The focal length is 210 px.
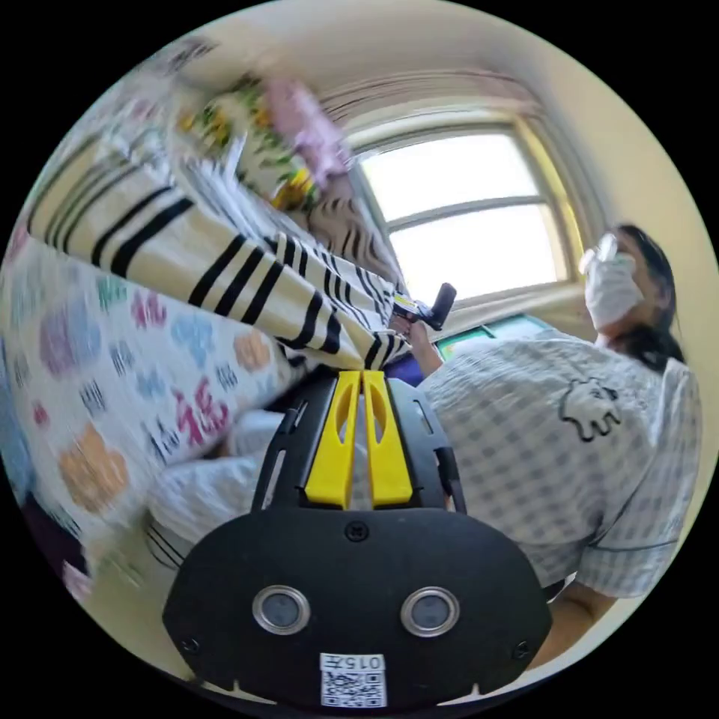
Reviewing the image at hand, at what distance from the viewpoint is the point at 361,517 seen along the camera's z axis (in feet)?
0.16
